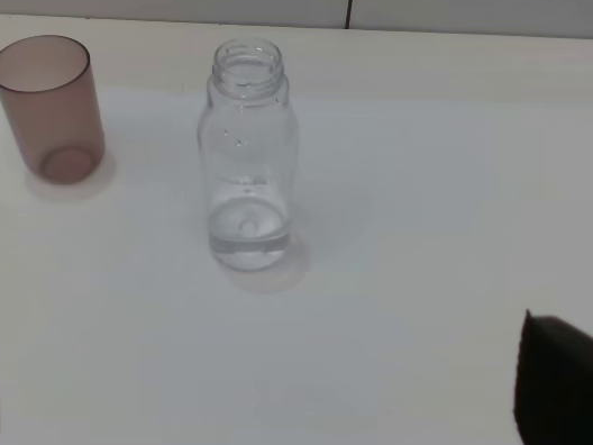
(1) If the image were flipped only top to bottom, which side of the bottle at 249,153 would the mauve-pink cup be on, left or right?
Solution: Left
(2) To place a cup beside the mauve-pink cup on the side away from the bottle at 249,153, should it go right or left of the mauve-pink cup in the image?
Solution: Left
